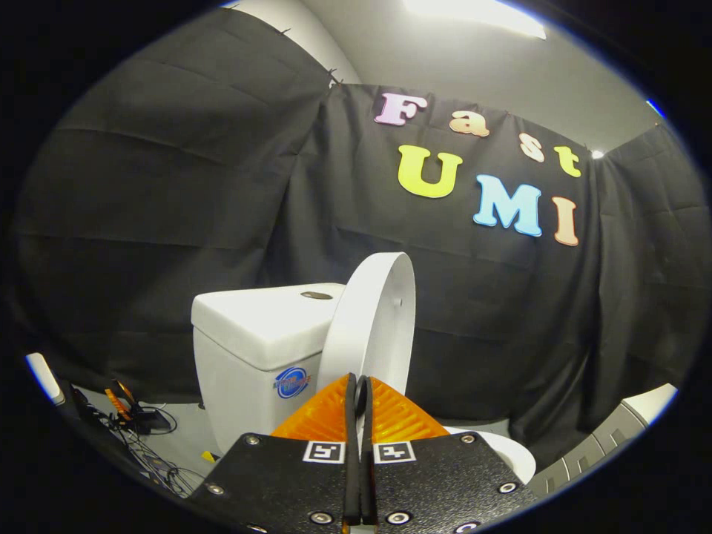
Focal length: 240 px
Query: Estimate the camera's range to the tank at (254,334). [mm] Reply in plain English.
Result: The tank at (254,334) is at a depth of 194mm.
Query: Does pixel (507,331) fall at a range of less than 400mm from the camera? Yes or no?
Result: no
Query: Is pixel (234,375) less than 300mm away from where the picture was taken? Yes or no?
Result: yes
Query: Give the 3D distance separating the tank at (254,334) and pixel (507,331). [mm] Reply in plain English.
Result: The tank at (254,334) and pixel (507,331) sit about 1114mm from each other.
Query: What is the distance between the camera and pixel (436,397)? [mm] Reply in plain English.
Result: The picture puts pixel (436,397) at a depth of 960mm.
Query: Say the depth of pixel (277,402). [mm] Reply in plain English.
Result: From the viewpoint of this photo, pixel (277,402) is 201mm away.
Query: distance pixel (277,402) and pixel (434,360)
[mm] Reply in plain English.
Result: The segment joining pixel (277,402) and pixel (434,360) has a length of 945mm.
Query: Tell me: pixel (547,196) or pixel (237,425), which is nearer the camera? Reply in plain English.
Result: Comparing pixel (547,196) with pixel (237,425), the nearer to the camera is pixel (237,425).
